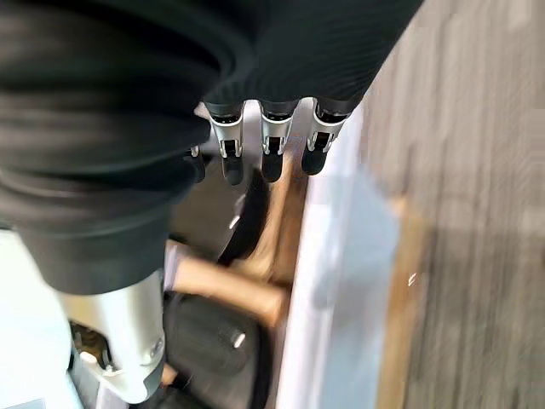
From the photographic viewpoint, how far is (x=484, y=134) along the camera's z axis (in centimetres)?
55.5

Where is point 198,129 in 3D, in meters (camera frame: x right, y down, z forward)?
(-0.013, -0.019, 0.059)

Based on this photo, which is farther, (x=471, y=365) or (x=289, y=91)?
(x=471, y=365)

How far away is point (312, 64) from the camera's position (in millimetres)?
73

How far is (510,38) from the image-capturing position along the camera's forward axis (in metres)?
0.561

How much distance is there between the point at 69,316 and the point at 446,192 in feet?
2.236

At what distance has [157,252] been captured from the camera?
0.211 ft

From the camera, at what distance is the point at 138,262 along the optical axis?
0.201ft

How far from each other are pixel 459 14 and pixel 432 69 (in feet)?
0.464

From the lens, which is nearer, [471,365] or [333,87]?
[333,87]

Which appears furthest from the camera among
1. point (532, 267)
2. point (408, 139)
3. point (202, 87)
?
point (408, 139)

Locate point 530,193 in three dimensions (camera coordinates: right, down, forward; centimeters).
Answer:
(50.9, -4.5, 50.3)

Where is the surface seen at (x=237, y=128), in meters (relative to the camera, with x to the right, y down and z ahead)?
(-0.012, -0.048, 0.145)

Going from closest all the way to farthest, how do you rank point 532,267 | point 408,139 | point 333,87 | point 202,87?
point 202,87
point 333,87
point 532,267
point 408,139

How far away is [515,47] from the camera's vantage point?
1.819 ft

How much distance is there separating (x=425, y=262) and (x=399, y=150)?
26.6 centimetres

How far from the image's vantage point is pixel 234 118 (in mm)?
139

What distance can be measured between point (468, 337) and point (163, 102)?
664mm

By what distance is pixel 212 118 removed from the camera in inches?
5.26

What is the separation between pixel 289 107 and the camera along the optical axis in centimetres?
12.8

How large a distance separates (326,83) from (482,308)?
61.5 centimetres

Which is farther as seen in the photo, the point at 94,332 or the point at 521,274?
the point at 521,274

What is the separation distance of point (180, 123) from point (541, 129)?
0.738 metres
